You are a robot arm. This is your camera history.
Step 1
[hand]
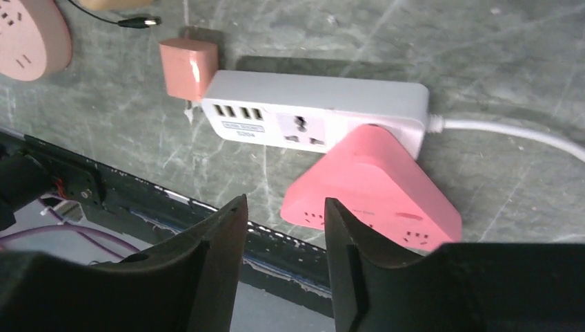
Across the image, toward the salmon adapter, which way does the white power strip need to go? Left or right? Left.
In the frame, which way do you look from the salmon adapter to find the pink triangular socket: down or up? Down.
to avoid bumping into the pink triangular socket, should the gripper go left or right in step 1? Left.
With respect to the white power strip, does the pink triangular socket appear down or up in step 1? Down.
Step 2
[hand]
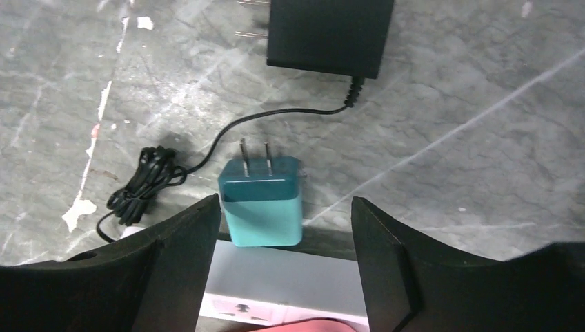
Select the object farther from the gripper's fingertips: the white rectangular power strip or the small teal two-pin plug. The white rectangular power strip.
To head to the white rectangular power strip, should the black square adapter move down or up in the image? Down.
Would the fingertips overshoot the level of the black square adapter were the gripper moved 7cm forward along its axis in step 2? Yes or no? Yes.
